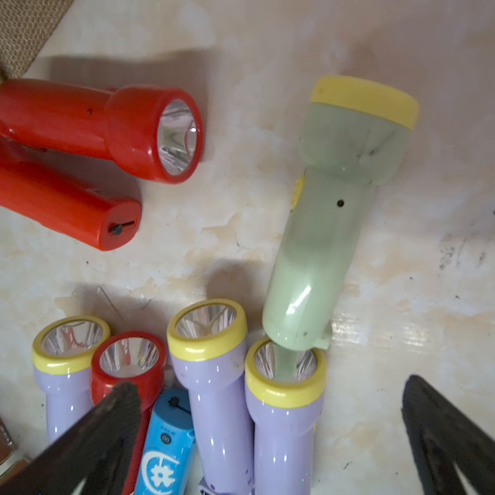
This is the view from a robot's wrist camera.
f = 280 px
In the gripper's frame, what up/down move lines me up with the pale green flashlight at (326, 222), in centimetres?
Up: 3.8 cm.
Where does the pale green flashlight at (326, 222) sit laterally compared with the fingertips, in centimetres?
Right: 2.4 cm.
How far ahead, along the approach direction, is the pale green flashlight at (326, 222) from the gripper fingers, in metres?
0.051 m.
